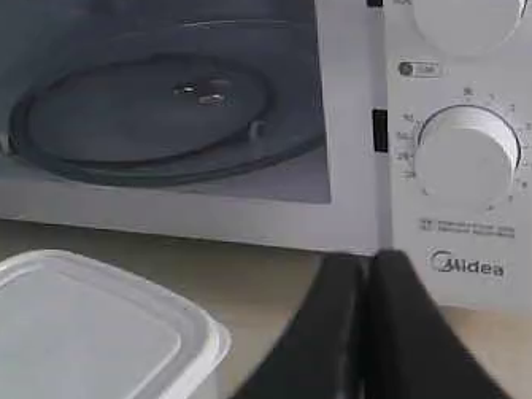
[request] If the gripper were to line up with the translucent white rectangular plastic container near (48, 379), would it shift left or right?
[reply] Pretty sure it's left.
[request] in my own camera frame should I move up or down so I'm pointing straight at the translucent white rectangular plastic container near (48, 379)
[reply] Go down to aim at the translucent white rectangular plastic container near (48, 379).
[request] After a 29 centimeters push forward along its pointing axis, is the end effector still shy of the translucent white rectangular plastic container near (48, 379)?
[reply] no
